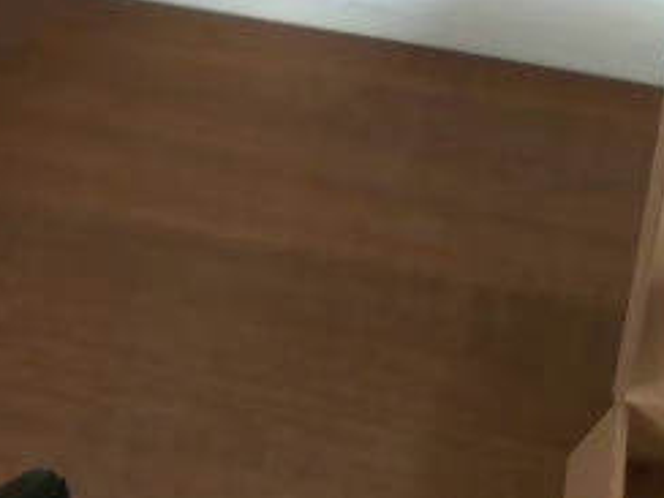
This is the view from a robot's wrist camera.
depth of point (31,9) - 56.8 cm.
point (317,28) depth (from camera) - 55.1 cm.
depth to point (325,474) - 43.1 cm.
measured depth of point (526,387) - 44.2 cm.
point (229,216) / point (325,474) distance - 15.0 cm.
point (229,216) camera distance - 49.6 cm.
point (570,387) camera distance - 44.1 cm.
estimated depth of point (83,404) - 45.5 cm.
